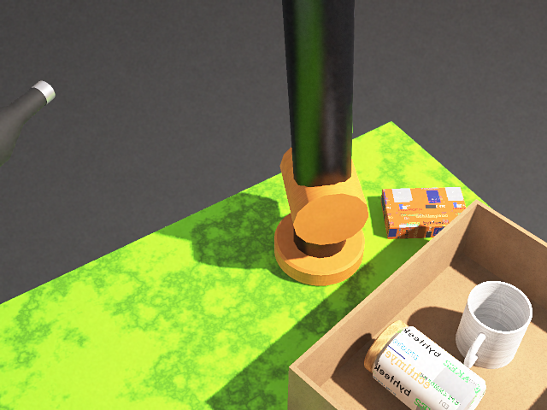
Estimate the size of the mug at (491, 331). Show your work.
True span ≈ 12.2 cm
Endpoints: (480, 366), (508, 283)
Span in pixels = √((508 - 480)² + (366 - 283)²) = 88 px
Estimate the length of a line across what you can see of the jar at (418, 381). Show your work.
True span ≈ 8.7 cm
Endpoints: (403, 402), (444, 349)
Span in pixels = √((444 - 403)² + (402 - 349)²) = 67 px
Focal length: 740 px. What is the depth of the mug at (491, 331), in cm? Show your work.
Depth = focal length · true span / span in pixels = 740 · 12.2 / 88 = 102.6 cm
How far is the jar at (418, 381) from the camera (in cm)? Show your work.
Depth = focal length · true span / span in pixels = 740 · 8.7 / 67 = 96.1 cm
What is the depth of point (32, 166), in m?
2.377
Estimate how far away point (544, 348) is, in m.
1.068
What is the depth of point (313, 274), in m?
1.122
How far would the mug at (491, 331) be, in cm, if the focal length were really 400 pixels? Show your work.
Depth = focal length · true span / span in pixels = 400 · 12.2 / 88 = 55.5 cm
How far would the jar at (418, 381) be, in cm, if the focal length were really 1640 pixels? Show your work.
Depth = focal length · true span / span in pixels = 1640 · 8.7 / 67 = 213.0 cm
